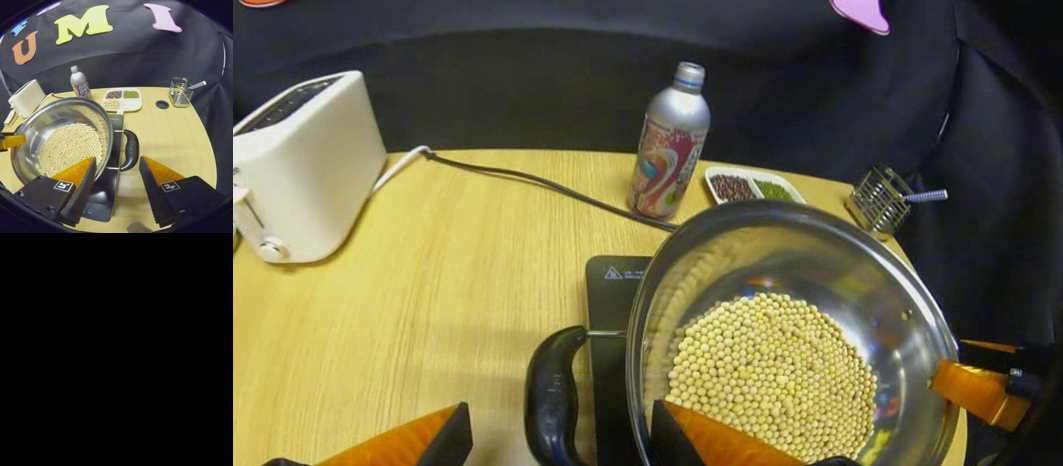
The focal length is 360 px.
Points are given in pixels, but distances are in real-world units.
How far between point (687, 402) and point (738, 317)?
0.08 meters

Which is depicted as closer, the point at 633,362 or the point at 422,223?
the point at 633,362

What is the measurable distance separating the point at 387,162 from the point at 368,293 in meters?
0.25

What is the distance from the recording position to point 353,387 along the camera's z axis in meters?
0.17

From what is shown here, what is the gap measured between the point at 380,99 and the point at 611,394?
508mm

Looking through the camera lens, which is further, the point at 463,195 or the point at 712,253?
the point at 463,195

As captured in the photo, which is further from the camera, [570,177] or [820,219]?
[570,177]

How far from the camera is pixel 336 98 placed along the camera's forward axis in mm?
219

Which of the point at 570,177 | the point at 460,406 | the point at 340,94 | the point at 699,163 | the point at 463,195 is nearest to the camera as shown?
the point at 460,406

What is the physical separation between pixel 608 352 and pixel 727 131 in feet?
1.50

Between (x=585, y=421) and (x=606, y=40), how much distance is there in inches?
19.28

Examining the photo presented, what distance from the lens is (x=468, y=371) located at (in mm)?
216

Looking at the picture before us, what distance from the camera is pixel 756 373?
0.21 meters

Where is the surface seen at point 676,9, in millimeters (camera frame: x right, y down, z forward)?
(62, -353, 400)

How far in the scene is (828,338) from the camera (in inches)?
9.52

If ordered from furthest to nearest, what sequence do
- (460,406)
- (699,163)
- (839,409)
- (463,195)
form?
(699,163), (463,195), (839,409), (460,406)

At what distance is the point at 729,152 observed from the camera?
0.57m

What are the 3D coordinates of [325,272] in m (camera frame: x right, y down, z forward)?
(-0.305, 0.037, 0.232)

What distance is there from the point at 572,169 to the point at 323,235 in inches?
12.11

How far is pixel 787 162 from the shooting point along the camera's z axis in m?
0.60

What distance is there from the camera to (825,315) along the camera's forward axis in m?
0.26

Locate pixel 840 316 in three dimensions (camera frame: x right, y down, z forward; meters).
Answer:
(0.162, 0.071, 0.254)

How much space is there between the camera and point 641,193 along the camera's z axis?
368mm
